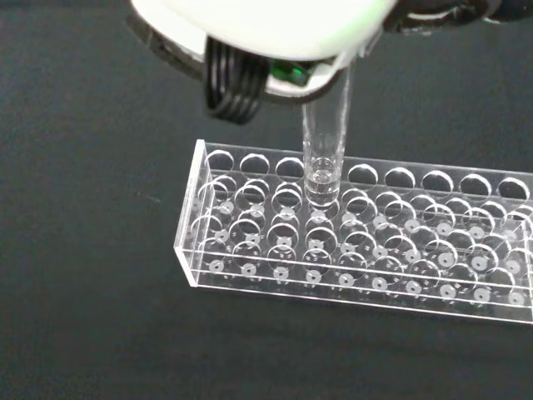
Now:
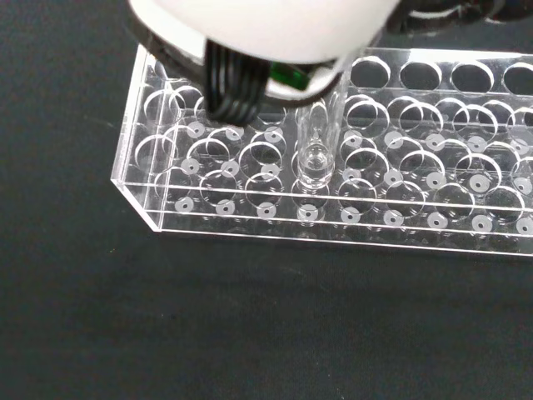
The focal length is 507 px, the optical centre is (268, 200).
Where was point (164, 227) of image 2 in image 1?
[199, 283]
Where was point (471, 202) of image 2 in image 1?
[438, 275]
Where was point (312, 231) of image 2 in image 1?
[314, 291]
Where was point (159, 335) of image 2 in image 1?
[193, 370]
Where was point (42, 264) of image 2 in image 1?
[102, 309]
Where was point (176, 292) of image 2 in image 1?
[207, 336]
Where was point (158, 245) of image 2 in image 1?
[195, 297]
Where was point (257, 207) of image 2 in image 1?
[274, 271]
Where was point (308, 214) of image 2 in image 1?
[313, 278]
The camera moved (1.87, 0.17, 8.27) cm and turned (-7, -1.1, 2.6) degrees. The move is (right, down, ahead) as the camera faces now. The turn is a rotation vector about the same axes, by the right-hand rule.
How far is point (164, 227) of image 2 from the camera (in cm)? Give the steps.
Same point in image 1: (199, 283)
Lens distortion: small
Without the rotation = (199, 283) rotated by (7, 1.1, -2.6) degrees = (212, 223)
Shift in x = 212 - 164 = 48 px
Pixels from centre = 212 - 268 = -56 px
Depth = (focal length * move right - pixels from centre * move ahead) / shift = (507 * 1.87 - (-56) * 8.27) / 48 = (948.09 - (-463.12)) / 48 = 1411.21 / 48 = 29.4 cm
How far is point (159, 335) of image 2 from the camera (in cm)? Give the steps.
Same point in image 1: (193, 370)
Lens distortion: small
Without the rotation = (193, 370) rotated by (7, 1.1, -2.6) degrees = (211, 306)
Shift in x = 211 - 159 = 52 px
Pixels from centre = 211 - 268 = -57 px
Depth = (focal length * move right - pixels from centre * move ahead) / shift = (507 * 1.87 - (-57) * 8.27) / 52 = (948.09 - (-471.39)) / 52 = 1419.48 / 52 = 27.3 cm
